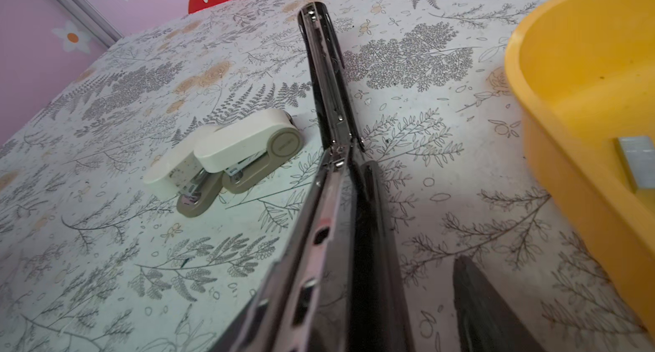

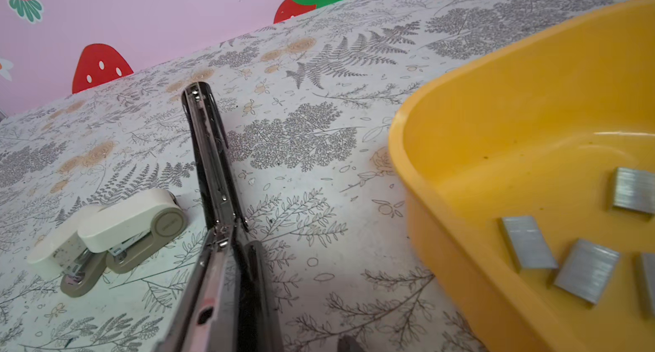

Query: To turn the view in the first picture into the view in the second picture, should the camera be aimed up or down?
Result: up
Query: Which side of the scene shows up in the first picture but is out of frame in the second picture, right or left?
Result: left
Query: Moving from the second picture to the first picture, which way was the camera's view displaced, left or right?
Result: left
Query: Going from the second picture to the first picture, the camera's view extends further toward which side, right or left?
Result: left
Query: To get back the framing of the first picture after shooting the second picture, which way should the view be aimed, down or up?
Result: down
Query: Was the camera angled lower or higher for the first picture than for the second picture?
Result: lower
